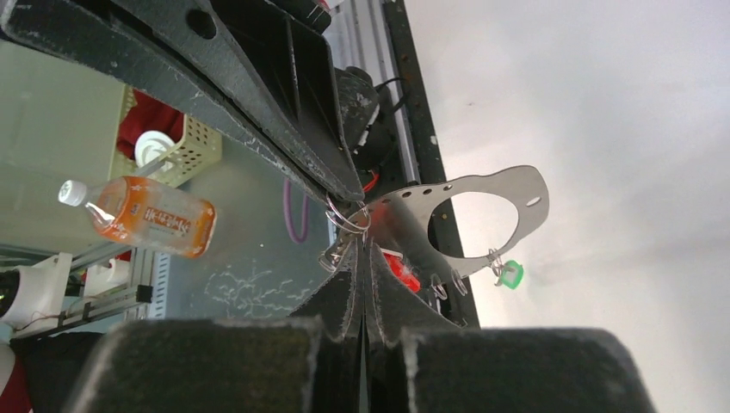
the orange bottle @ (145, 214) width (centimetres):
9.3
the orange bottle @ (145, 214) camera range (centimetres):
50.4
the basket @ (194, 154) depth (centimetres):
62.7
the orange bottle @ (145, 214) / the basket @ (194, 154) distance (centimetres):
15.8
